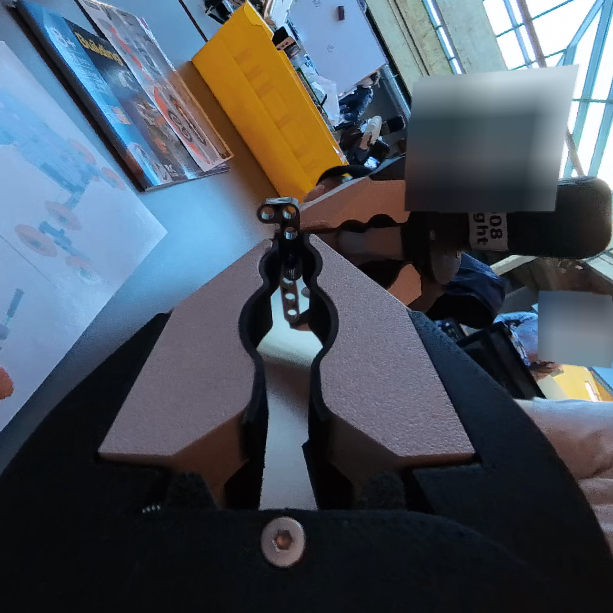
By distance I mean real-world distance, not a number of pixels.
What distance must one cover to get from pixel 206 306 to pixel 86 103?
0.20 metres

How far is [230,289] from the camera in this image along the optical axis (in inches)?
4.07

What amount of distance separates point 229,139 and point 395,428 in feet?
1.56

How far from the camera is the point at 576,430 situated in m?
0.41

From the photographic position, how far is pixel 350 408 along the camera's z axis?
0.07 meters

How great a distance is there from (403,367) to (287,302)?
0.309ft

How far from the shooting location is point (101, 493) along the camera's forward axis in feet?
0.20

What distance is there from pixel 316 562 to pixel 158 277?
0.19 metres

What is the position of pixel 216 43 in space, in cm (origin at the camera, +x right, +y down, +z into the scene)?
(-11.4, -33.9, 45.9)

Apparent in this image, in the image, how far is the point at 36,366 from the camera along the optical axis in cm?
12.4

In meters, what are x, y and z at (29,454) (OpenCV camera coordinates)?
(-0.047, 0.024, 0.066)

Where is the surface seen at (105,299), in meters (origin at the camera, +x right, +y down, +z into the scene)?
(-0.089, -0.004, 0.167)

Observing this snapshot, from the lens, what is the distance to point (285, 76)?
467 millimetres

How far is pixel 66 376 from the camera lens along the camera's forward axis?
13.8 centimetres

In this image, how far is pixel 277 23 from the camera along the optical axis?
1161 millimetres

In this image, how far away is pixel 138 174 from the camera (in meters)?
0.23
